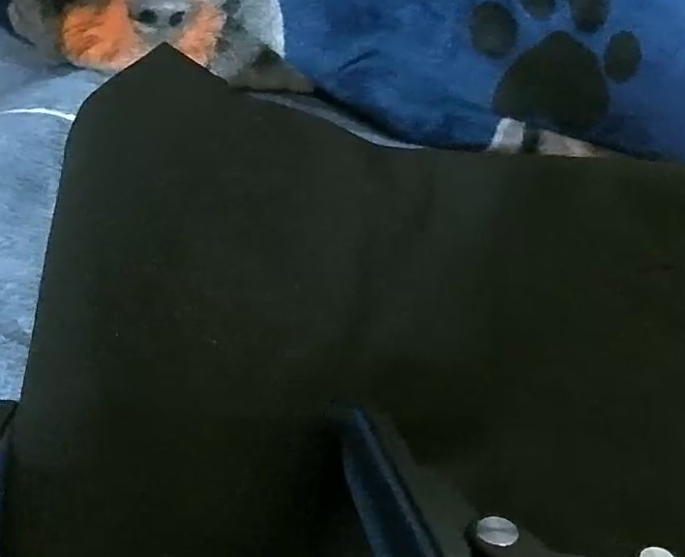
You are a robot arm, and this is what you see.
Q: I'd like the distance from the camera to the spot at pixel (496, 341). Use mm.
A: The camera is 147 mm from the spot at pixel (496, 341).
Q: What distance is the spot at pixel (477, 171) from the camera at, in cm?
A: About 17.6 cm from the camera.
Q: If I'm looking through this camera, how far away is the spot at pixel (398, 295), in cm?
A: Close to 14.6 cm.
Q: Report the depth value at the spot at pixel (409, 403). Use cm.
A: Maybe 13.3 cm.
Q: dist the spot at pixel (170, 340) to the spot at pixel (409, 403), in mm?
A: Straight line: 55 mm.
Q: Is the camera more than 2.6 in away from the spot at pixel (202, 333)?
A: yep
